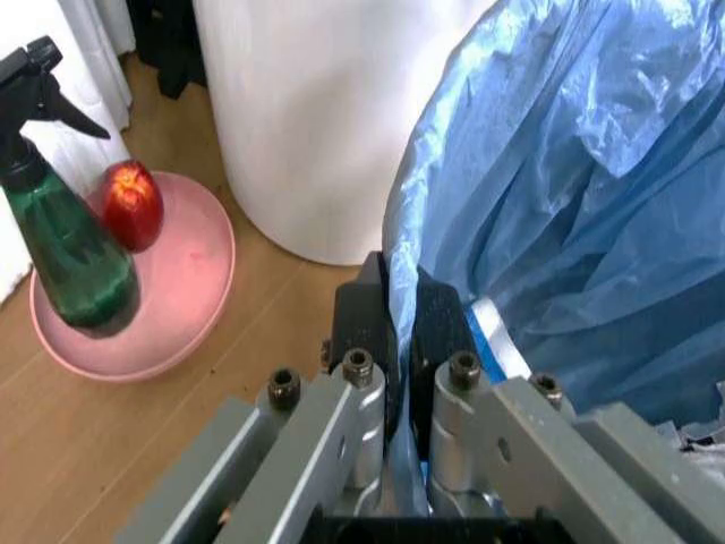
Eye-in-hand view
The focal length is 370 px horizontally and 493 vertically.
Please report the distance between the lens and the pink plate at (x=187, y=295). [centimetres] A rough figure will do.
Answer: Maybe 44 centimetres.
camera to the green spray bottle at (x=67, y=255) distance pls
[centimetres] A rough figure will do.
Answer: About 33 centimetres.
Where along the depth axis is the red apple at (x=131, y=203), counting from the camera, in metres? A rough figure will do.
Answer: Close to 0.40 metres.
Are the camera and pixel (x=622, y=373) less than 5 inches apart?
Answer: no
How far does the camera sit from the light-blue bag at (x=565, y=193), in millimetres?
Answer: Approximately 210 millimetres.
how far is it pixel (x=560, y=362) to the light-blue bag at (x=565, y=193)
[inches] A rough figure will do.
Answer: approx 4 inches
